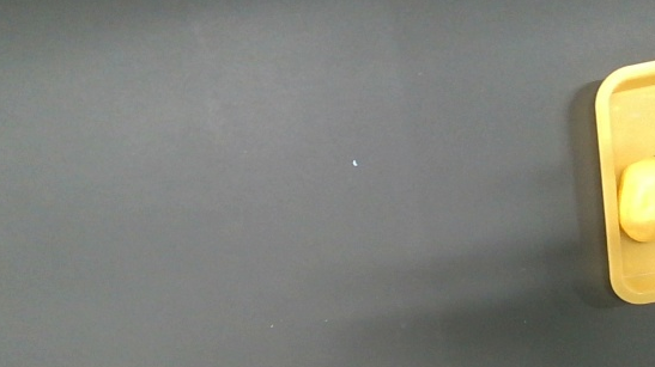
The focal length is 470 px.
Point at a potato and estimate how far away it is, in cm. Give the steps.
Position in the image: (652, 181)
Edges: (650, 158), (650, 240)
Span in pixels = 240 − 158 = 82 px
Real span ≈ 8.9 cm
Depth = focal length × real span ÷ span in pixels = 470 × 8.9 ÷ 82 = 51.0 cm
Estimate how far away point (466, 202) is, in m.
0.541
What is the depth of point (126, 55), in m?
0.519
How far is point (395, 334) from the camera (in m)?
0.572
